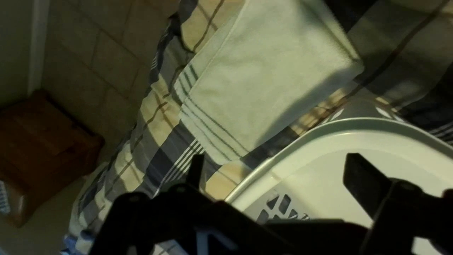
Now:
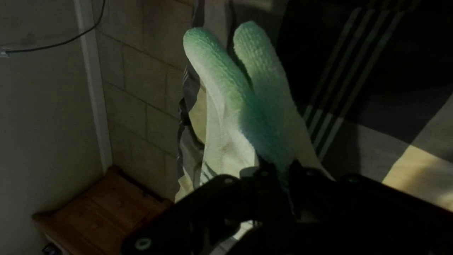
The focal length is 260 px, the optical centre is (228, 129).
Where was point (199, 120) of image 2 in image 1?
[190, 31]
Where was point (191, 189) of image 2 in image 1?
[165, 91]
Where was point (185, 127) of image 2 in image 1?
[174, 37]
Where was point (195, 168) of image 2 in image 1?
[177, 69]
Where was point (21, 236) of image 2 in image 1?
out of view
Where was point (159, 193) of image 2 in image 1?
[91, 127]
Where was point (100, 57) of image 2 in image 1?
out of view
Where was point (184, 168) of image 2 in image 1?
[162, 72]
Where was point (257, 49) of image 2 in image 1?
out of view
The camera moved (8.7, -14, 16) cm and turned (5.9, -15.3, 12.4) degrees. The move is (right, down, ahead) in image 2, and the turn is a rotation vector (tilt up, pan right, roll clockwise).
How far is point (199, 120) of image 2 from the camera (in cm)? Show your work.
In image 1: (190, 31)
Lens distortion: small
With the camera's turn undone = (190, 31) rotated by (-5.9, 15.3, -12.4) degrees = (243, 64)
Disparity in y = 64 - 120 = -56 px
Pixels from centre = 64 - 129 = -65 px
Depth = (focal length * move down - pixels from centre * move ahead) / disparity = (260 * (-14) - (-65) * 16) / (-56) = (-3640 - (-1040)) / (-56) = -2600 / (-56) = 46.4 cm
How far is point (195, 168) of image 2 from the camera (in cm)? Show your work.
In image 1: (177, 69)
Lens distortion: small
With the camera's turn undone = (177, 69) rotated by (-5.9, 15.3, -12.4) degrees = (238, 102)
Disparity in y = 102 - 168 = -66 px
Pixels from centre = 102 - 129 = -27 px
Depth = (focal length * move down - pixels from centre * move ahead) / disparity = (260 * (-14) - (-27) * 16) / (-66) = (-3640 - (-432)) / (-66) = -3208 / (-66) = 48.6 cm
